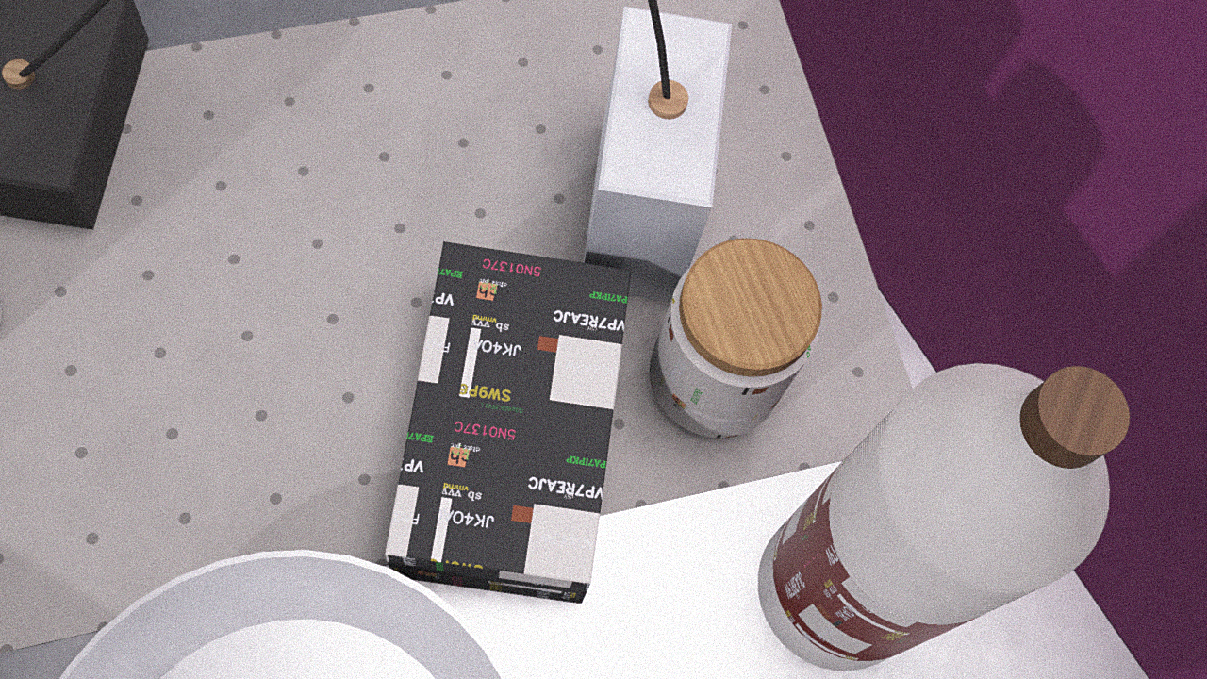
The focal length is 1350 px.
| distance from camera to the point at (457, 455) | 666 mm |
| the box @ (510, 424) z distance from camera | 675 mm |
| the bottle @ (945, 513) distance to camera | 479 mm |
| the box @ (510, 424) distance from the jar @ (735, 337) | 121 mm |
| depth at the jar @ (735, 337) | 645 mm |
